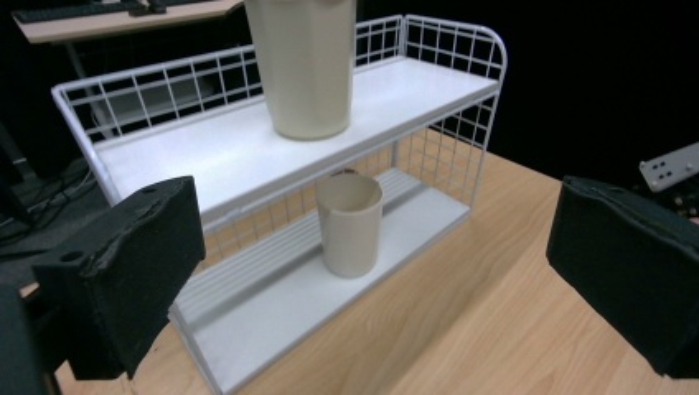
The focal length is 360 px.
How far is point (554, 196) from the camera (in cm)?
57.0
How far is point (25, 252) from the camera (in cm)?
138.7
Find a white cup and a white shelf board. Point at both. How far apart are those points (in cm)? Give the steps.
White cup: pixel (348, 193), depth ~ 40.5 cm
White shelf board: pixel (256, 302), depth ~ 39.4 cm
Gap in the image plane ~ 15.7 cm
Depth gap = 40.5 - 39.4 = 1.1 cm
Total distance = sqrt(gap in the image plane**2 + depth gap**2) = sqrt(15.7**2 + 1.1**2) = 15.7 cm
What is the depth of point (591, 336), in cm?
37.4
